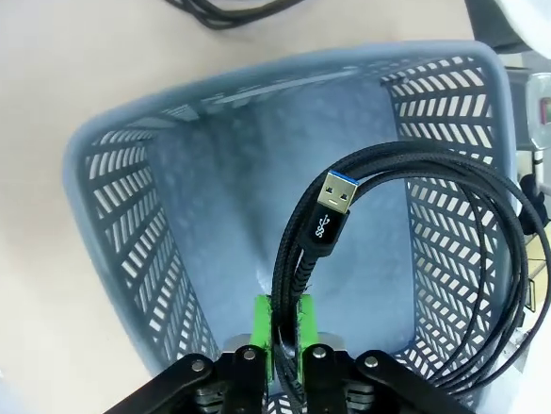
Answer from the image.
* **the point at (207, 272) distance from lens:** 0.28 meters
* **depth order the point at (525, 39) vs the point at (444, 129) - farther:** the point at (525, 39)
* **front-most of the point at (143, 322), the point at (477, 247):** the point at (143, 322)
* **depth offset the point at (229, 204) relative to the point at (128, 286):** 0.11 meters
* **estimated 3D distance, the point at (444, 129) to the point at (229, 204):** 0.17 meters
